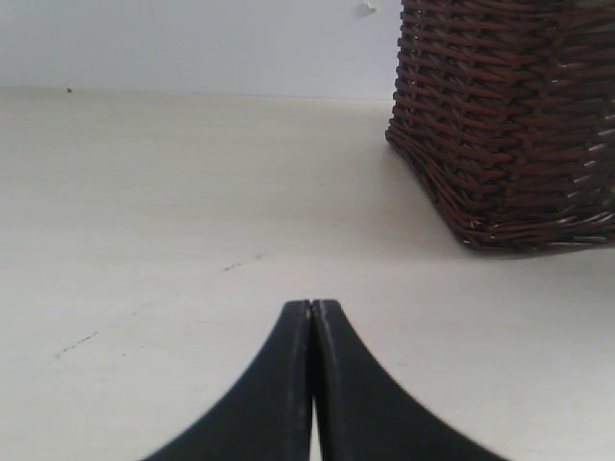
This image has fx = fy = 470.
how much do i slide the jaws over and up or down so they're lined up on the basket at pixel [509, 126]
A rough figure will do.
right: 0.15 meters, then up: 0.01 meters
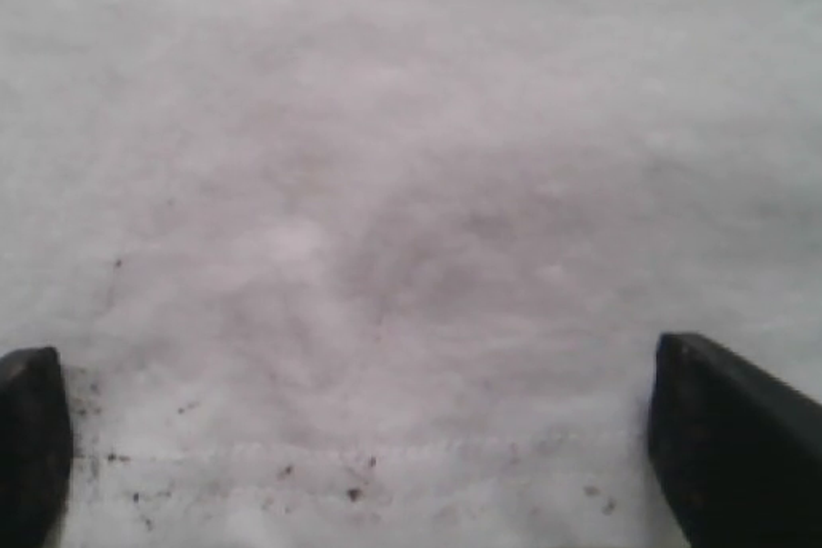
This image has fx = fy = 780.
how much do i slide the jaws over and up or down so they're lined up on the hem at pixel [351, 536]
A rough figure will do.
left: 0.00 meters, then down: 0.02 meters
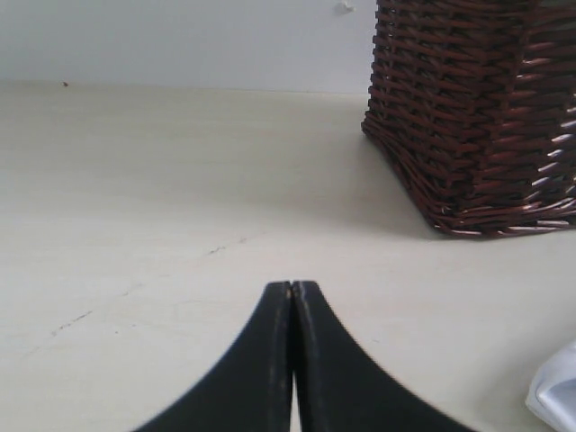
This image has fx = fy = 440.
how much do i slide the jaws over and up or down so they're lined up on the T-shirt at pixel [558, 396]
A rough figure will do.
right: 0.17 meters, then down: 0.15 meters
